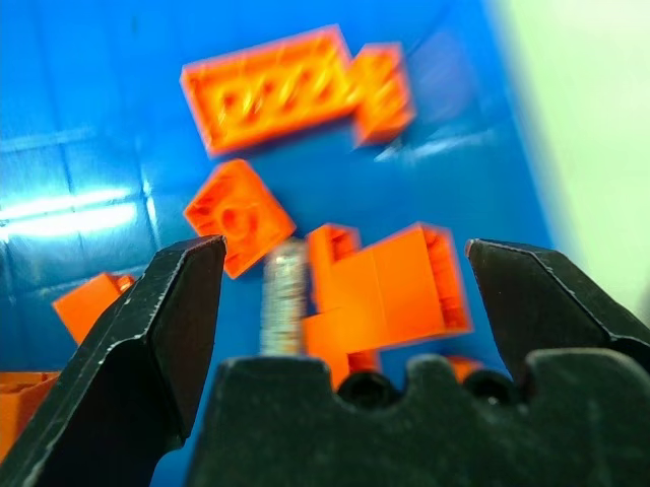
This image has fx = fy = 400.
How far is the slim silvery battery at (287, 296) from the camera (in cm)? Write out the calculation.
Actual span ~ 1.7 cm
Edges: (262, 296), (306, 297)
Span in the image = sqrt((306 - 262)**2 + (297 - 296)**2) = 44 px
Distance from the camera = focal length * actual span / span in the image = 400 * 1.7 / 44 = 15.5 cm
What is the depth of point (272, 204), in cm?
14.8
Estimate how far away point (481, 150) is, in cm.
17.0
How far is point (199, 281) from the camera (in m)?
0.081
